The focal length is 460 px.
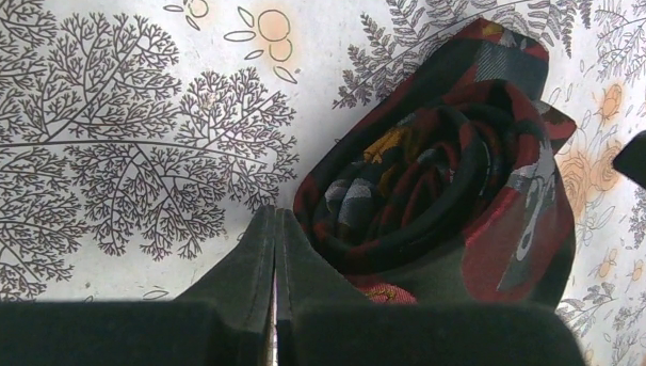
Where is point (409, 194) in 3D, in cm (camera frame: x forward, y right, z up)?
(13.1, 2.4, -0.3)

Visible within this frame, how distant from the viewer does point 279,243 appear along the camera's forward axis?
0.112 meters

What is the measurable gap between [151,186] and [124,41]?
41 millimetres

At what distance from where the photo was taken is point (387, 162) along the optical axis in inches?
5.57

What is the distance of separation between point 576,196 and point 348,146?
0.167 meters

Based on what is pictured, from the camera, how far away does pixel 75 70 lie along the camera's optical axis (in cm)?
11.1

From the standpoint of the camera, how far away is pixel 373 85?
6.53 inches

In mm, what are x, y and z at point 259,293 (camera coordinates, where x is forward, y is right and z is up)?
(82, -11, -20)

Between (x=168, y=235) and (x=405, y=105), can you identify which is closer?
(x=168, y=235)

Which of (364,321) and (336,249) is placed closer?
(364,321)

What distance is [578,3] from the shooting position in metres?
0.224

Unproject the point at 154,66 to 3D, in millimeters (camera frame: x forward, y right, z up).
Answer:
(121, -47, 32)

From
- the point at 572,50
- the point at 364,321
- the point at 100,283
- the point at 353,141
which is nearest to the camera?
the point at 364,321

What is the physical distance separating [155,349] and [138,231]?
0.107 meters

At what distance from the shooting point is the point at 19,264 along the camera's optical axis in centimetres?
11.4

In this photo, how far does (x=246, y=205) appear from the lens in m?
0.148

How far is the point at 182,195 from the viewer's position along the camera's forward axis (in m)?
0.135

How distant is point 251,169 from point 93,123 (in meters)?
0.049

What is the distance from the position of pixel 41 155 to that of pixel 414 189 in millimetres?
99

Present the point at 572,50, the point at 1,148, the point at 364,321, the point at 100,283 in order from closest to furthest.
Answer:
the point at 364,321 < the point at 1,148 < the point at 100,283 < the point at 572,50

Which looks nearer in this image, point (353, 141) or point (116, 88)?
point (116, 88)

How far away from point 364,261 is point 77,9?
97mm

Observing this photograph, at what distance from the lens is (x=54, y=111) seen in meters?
0.110
